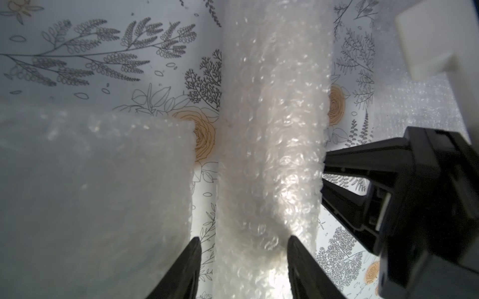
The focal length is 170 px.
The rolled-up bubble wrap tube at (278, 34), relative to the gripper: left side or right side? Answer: right
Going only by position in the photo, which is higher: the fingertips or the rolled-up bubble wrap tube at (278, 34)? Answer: the rolled-up bubble wrap tube at (278, 34)
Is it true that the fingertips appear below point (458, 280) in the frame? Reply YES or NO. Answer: NO
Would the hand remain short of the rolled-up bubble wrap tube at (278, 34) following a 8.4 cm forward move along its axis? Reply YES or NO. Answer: NO
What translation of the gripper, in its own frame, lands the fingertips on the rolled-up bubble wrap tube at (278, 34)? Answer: right: 1.9 cm, then up: 9.8 cm, then forward: 3.9 cm
